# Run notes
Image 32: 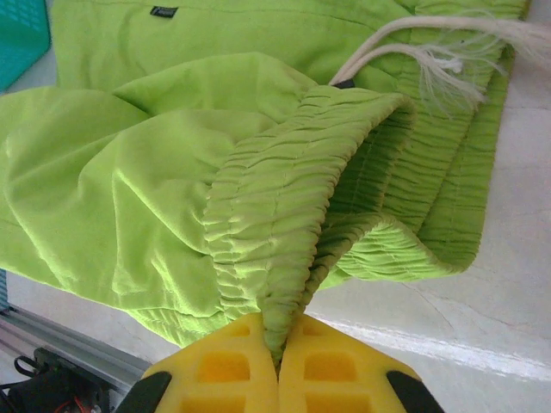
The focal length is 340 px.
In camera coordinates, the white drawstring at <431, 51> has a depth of 19.3 centimetres.
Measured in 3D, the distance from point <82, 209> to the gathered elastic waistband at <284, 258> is 12.9 centimetres.
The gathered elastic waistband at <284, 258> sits 8.8 centimetres from the camera.
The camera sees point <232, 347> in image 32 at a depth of 7.2 centimetres.
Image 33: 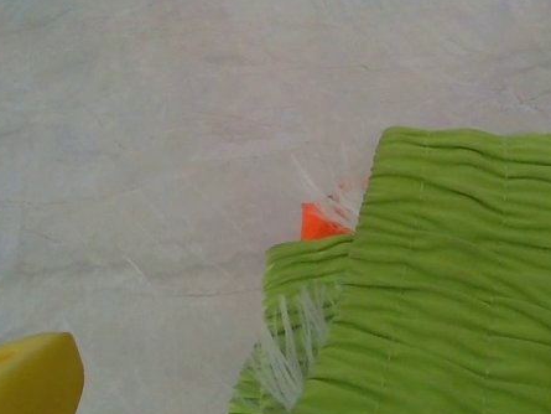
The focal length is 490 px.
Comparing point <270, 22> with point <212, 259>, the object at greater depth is point <270, 22>.
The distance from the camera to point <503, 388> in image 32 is 19.0 centimetres.
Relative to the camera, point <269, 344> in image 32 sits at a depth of 7.3 centimetres.
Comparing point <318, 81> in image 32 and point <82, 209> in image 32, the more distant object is point <318, 81> in image 32.
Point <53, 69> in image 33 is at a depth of 33.8 centimetres.
